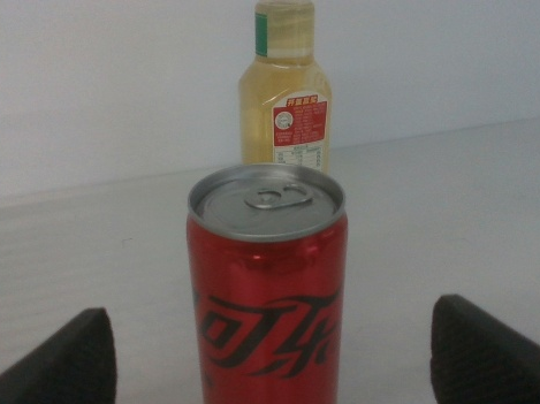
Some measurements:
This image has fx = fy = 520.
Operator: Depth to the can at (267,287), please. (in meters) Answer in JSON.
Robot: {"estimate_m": 0.165}
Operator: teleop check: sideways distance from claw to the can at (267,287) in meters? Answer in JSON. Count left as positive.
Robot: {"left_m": 0.001}
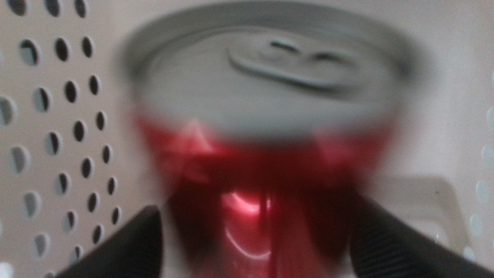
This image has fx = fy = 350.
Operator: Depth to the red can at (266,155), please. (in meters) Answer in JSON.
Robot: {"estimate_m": 0.150}
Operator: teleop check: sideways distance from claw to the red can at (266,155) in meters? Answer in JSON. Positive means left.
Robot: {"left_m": -0.005}
